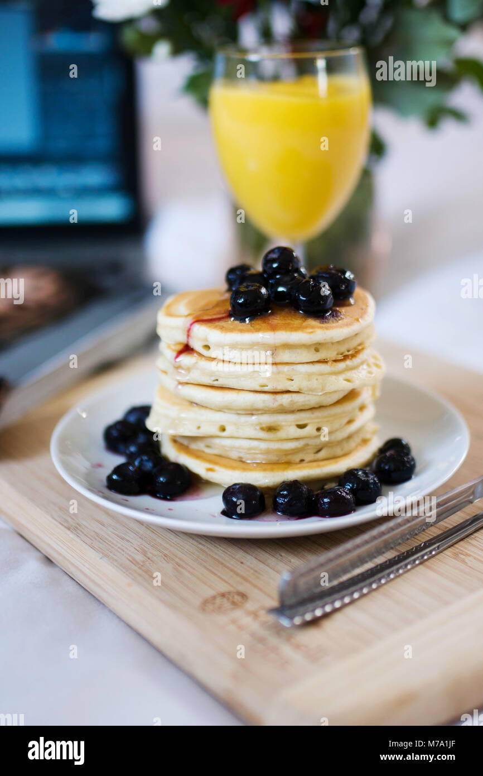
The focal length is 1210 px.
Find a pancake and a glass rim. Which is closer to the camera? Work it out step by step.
Pancake: at (265, 390), depth ~ 44.1 cm
Glass rim: at (290, 51), depth ~ 58.9 cm
Compare the depths: 44.1 < 58.9
Answer: pancake
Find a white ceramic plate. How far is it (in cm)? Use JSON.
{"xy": [206, 501], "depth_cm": 44.6}
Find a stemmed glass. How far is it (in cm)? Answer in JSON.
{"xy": [291, 132], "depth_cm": 58.2}
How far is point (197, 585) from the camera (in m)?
0.416
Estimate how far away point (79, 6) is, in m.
0.734
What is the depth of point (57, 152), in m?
0.761
